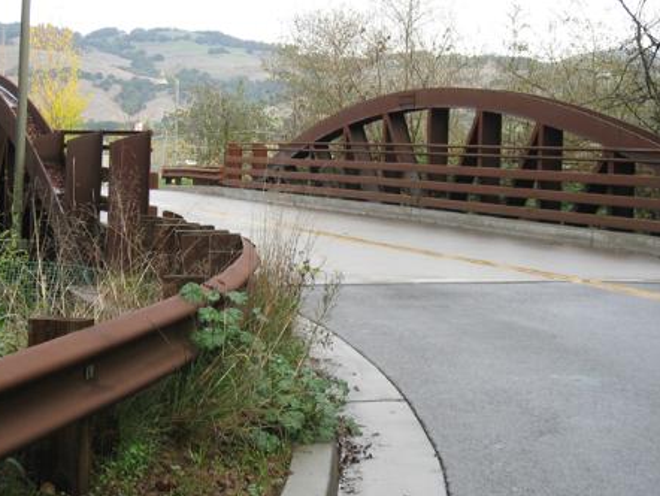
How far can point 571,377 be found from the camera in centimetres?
782

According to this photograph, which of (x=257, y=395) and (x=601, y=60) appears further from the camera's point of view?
(x=601, y=60)

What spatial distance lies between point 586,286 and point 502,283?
3.02ft

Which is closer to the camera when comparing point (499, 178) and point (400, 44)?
point (499, 178)

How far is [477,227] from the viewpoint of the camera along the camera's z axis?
70.7 feet

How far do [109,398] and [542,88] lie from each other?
75.2 ft

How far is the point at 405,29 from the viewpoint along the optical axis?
35.1 metres

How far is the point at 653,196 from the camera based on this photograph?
63.2ft

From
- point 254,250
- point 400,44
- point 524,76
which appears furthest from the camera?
point 400,44

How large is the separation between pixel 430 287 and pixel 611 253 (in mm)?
5767

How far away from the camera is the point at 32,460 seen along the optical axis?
13.4 ft

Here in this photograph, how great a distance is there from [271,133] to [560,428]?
42306mm

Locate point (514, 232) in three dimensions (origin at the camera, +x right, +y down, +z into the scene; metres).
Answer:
(3.33, -0.28, 20.64)

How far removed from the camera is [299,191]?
28.1m

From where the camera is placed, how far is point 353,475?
5.39 metres

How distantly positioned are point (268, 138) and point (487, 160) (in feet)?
84.9

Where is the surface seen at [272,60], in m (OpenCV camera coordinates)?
(-2.15, -7.00, 42.38)

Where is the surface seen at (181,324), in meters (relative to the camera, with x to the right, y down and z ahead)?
(-0.63, 0.32, 4.76)

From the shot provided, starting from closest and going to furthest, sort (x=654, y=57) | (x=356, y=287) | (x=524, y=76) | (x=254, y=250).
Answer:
(x=254, y=250)
(x=356, y=287)
(x=654, y=57)
(x=524, y=76)

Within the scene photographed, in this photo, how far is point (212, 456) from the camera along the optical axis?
4.83 meters

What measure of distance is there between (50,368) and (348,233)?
52.4ft

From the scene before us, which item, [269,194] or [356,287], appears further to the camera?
[269,194]

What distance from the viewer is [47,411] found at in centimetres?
358
